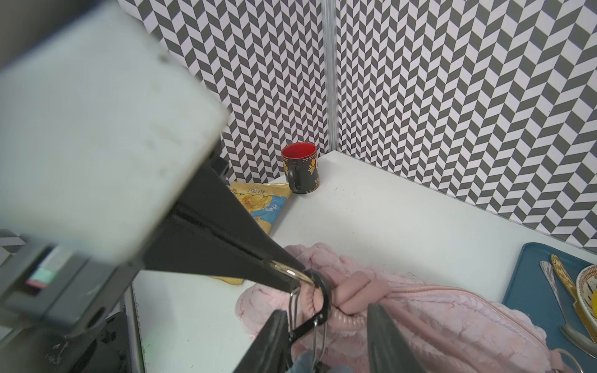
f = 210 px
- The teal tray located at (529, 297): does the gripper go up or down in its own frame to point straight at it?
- Go down.
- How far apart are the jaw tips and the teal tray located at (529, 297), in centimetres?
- The gap is 45 centimetres.
